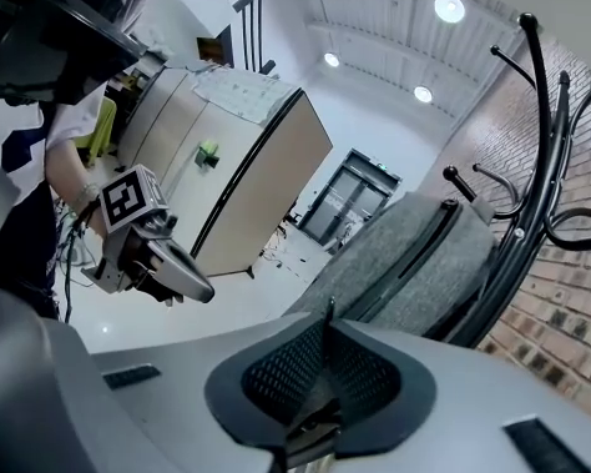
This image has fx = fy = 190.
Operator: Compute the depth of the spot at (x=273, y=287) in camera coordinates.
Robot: 225cm
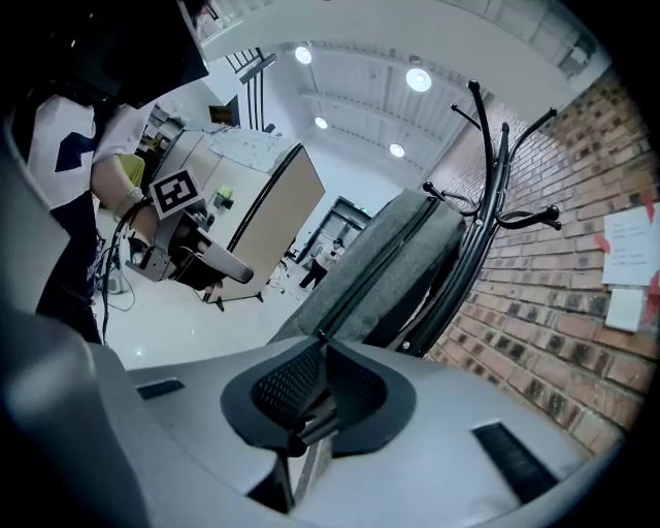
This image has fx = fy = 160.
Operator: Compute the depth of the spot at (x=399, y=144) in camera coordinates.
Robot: 415cm
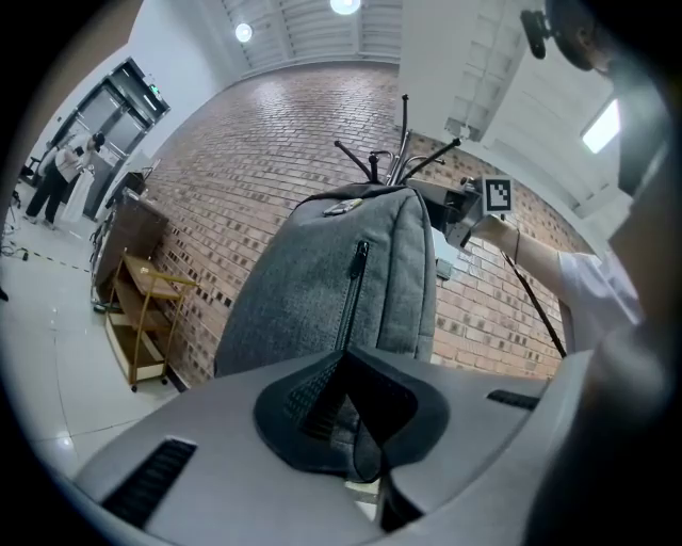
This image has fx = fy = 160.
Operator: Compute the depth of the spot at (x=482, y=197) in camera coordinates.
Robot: 19cm
